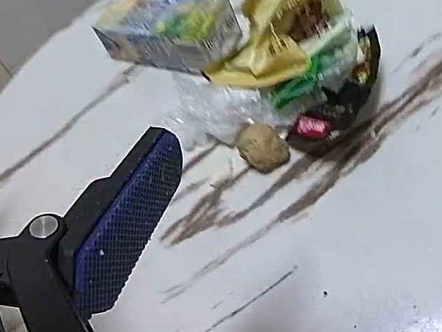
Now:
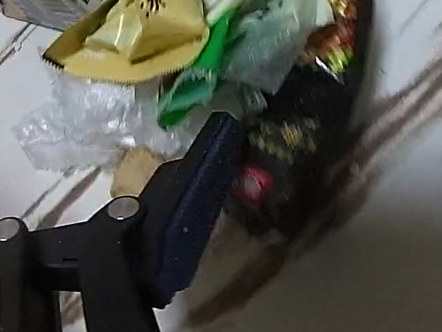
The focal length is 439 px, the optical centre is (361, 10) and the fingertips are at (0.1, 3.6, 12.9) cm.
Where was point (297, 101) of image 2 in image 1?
[347, 96]
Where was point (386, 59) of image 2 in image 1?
[386, 85]
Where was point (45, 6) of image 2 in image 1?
[175, 50]
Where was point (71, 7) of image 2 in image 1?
[201, 51]
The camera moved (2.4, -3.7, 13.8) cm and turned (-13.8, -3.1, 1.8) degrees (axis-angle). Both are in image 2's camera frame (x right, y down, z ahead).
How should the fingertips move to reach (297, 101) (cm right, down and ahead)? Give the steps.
Match in image 1: (347, 96)
Lens distortion: small
Without the rotation = (347, 96) rotated by (13.8, 3.1, -1.8) degrees = (372, -11)
Disparity in y = -11 - 101 = -112 px
Pixels from centre = -11 - 10 = -21 px
Depth = (focal length × move down - pixels from centre × move ahead) / disparity = (439 × (-3.7) - (-21) × 13.8) / (-112) = (-1624.3 - (-289.8)) / (-112) = -1334.5 / (-112) = 11.9 cm
Right of the camera = (x - centre x) × depth / focal length = (297 - 361) × 11.9 / 439 = -1.7 cm
Down from the camera = (y - centre y) × depth / focal length = (101 - 10) × 11.9 / 439 = 2.5 cm
From the fingertips = (right, down, depth) - fingertips = (-1.7, 2.5, 11.9) - (0.1, 3.6, 12.9) = (-1.8, -1.1, -1.0) cm
Between the fingers? maybe
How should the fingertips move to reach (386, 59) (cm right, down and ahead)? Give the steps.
Match in image 1: (386, 85)
Lens distortion: small
Without the rotation = (386, 85) rotated by (13.8, 3.1, -1.8) degrees = (410, -23)
Disparity in y = -23 - 59 = -82 px
Pixels from centre = -23 - 10 = -33 px
Depth = (focal length × move down - pixels from centre × move ahead) / disparity = (439 × (-3.7) - (-33) × 13.8) / (-82) = (-1624.3 - (-455.4)) / (-82) = -1168.9 / (-82) = 14.3 cm
Right of the camera = (x - centre x) × depth / focal length = (386 - 361) × 14.3 / 439 = 0.8 cm
Down from the camera = (y - centre y) × depth / focal length = (59 - 10) × 14.3 / 439 = 1.6 cm
From the fingertips = (right, down, depth) - fingertips = (0.8, 1.6, 14.3) - (0.1, 3.6, 12.9) = (0.7, -2.0, 1.4) cm
Between the fingers? no
